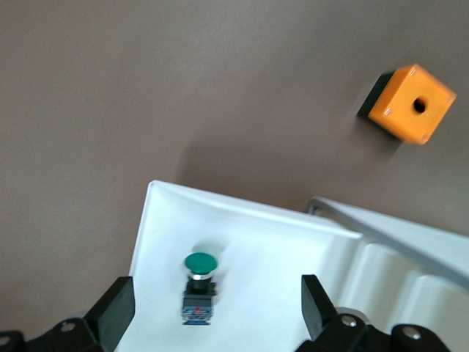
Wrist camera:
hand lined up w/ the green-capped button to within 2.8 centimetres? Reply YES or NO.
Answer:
NO
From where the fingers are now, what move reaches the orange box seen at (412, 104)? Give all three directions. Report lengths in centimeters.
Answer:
right: 24.4 centimetres / up: 13.0 centimetres / forward: 21.9 centimetres
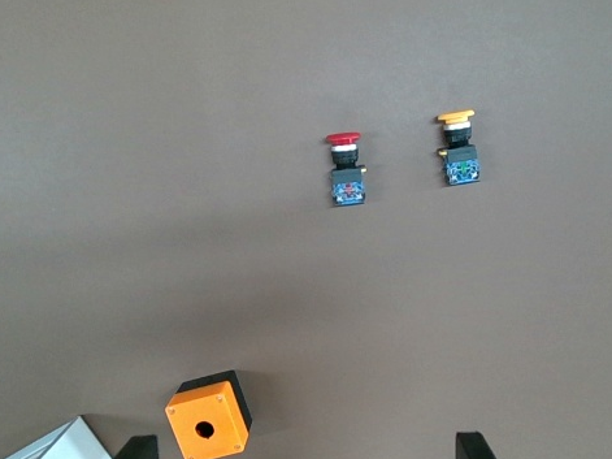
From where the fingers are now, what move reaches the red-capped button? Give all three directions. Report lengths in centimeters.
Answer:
right: 2.1 centimetres / up: 14.6 centimetres / forward: 39.1 centimetres
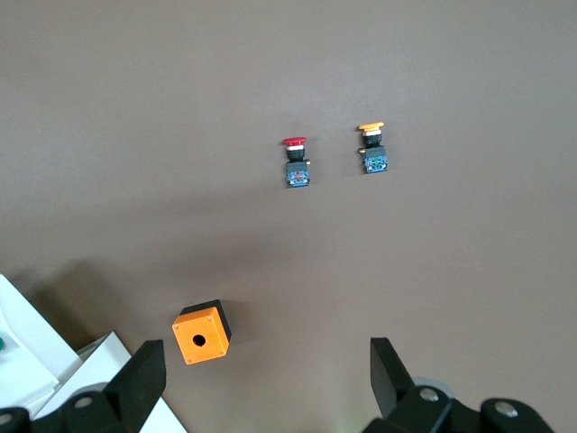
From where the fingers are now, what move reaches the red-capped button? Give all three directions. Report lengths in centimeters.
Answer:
right: 2.6 centimetres / up: 13.6 centimetres / forward: 40.5 centimetres
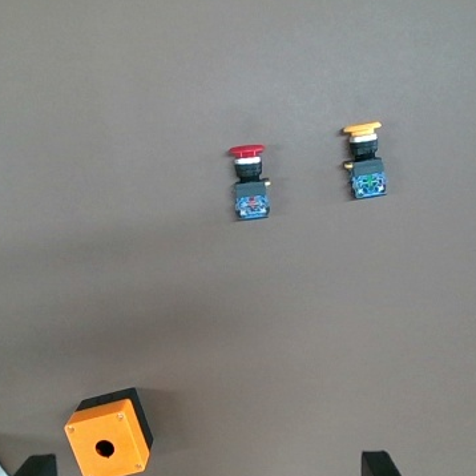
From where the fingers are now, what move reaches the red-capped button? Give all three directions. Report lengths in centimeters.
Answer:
right: 2.1 centimetres / up: 14.6 centimetres / forward: 39.2 centimetres
